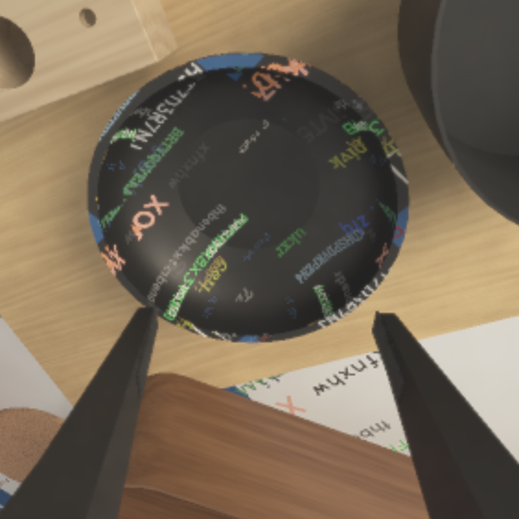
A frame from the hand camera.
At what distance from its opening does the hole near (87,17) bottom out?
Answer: 0.2 inches.
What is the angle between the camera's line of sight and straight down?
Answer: 33°.
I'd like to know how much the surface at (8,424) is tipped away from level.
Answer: 1°.
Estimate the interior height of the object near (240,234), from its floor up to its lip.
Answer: 1.3 inches.
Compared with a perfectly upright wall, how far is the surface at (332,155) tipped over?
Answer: 62°.
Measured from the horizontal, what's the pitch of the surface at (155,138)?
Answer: 35°.
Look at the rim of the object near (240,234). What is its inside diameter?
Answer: 4.9 inches.
